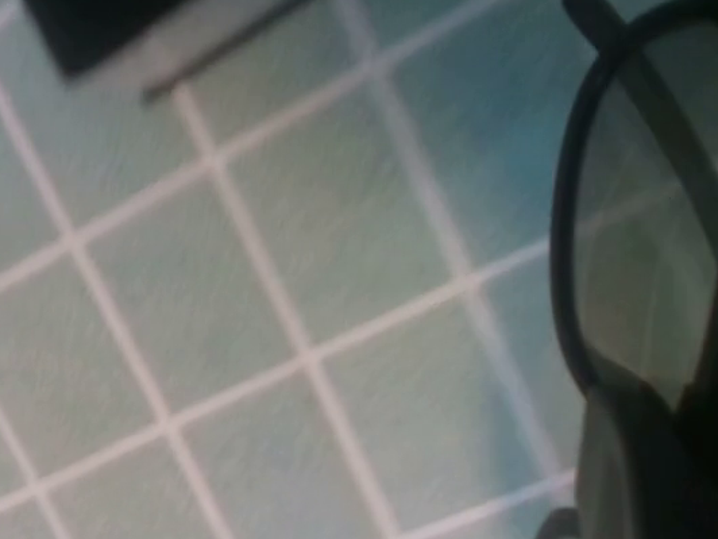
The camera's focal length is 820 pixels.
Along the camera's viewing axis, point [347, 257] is 19.5 cm out.
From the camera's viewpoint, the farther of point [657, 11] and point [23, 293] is point [23, 293].
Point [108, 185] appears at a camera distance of 20.3 cm.
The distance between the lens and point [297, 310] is 20.0 cm.
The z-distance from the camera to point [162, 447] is 21.4 cm.
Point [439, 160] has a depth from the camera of 18.7 cm.
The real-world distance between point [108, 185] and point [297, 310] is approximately 5.6 cm.
